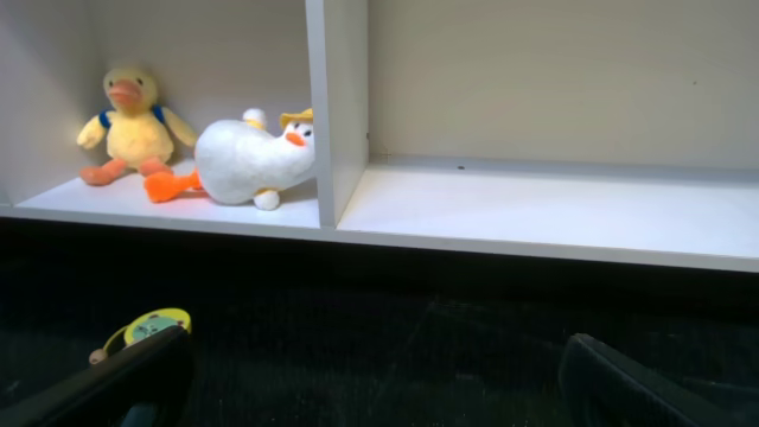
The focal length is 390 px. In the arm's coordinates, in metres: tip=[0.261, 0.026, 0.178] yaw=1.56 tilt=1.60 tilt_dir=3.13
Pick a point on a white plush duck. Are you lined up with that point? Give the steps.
White plush duck: at (248, 160)
Going straight down, the gripper lands: below the image
Gap right in the image ≈ -0.118 m
Gap up in the image ≈ 0.243 m
Image right, in the arm's axes = (cos(yaw), sin(yaw)) = (cos(1.56), sin(1.56)) = (0.011, 1.000)
Image up, in the arm's axes = (-sin(yaw), cos(yaw)) = (-1.000, 0.011)
Move = gap right × image right + gap up × image up = -0.118 × (0.011, 1.000) + 0.243 × (-1.000, 0.011) = (-0.244, -0.115) m
New position = tip + move = (0.261, 0.026) + (-0.244, -0.115) = (0.017, -0.089) m
Length of the move = √((-0.244)² + (-0.115)²) = 0.270 m
Lined up (within 0.02 m)? 0.270 ≥ 0.02, so no
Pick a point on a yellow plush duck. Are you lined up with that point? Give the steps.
Yellow plush duck: at (126, 128)
Going straight down, the gripper lands: below the image
Gap right in the image ≈ -0.279 m
Gap up in the image ≈ 0.332 m
Image right, in the arm's axes = (cos(yaw), sin(yaw)) = (cos(1.56), sin(1.56)) = (0.011, 1.000)
Image up, in the arm's axes = (-sin(yaw), cos(yaw)) = (-1.000, 0.011)
Move = gap right × image right + gap up × image up = -0.279 × (0.011, 1.000) + 0.332 × (-1.000, 0.011) = (-0.335, -0.275) m
New position = tip + move = (0.261, 0.026) + (-0.335, -0.275) = (-0.074, -0.249) m
Length of the move = √((-0.335)² + (-0.275)²) = 0.433 m
Lined up (within 0.02 m)? 0.433 ≥ 0.02, so no
